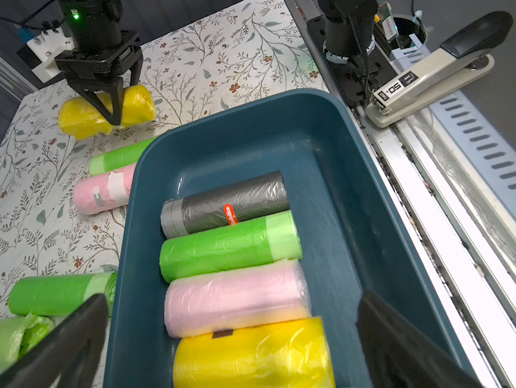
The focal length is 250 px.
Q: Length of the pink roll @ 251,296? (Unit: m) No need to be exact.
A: Approximately 0.13 m.
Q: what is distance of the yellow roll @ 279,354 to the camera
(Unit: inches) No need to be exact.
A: Approximately 8 in.
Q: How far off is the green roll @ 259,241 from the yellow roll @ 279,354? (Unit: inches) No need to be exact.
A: Approximately 3 in.
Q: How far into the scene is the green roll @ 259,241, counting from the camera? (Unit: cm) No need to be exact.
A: Approximately 24 cm.
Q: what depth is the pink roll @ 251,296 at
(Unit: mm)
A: Approximately 213 mm.
